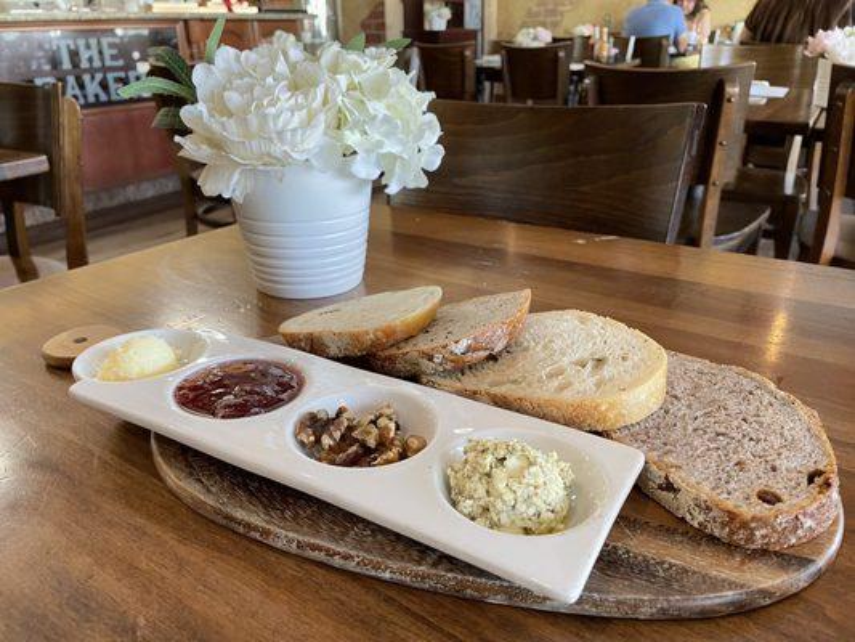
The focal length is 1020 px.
depth of the flower bouquet near (x=307, y=151)
Give it in centimetres. Number only.
72.3

Say the depth of the white ceramic vase near (x=305, y=231). Give it in centimetres. Number only.
78.7

Camera distance of the bread slice near (x=570, y=371) in centimetres? Number only.
63.1

Estimate how far from the lens the white rectangular serving tray is. Give it in centimetres. Number only.
51.4

Compare the depth of point (x=737, y=345) and point (x=812, y=456); which is closer to the camera?
point (x=812, y=456)

am i right that point (x=55, y=402) is further from camera than point (x=698, y=446)
(yes/no)
Yes.

